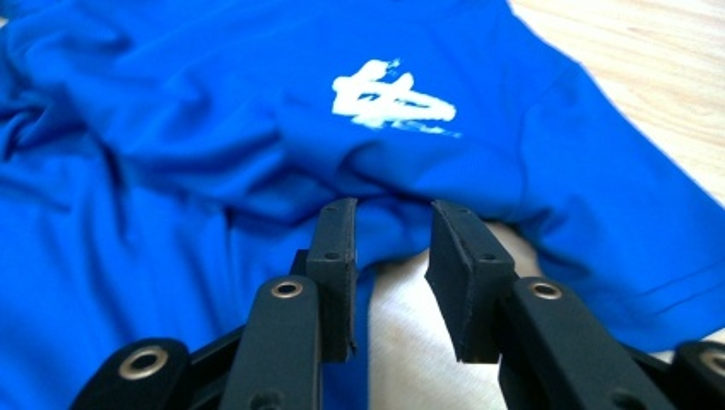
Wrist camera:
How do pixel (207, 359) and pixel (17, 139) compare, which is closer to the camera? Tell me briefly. Pixel (207, 359), it seems.
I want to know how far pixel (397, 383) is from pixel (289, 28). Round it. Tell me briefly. Somewhere around 8 inches.
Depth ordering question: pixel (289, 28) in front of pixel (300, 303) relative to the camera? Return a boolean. False
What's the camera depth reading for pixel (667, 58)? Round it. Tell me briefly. 9 inches.
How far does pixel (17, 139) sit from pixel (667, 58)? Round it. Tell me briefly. Around 13 inches, point to point.
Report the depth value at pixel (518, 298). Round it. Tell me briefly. That's 3 inches.
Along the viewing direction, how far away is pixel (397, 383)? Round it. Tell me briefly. Depth: 5 inches.
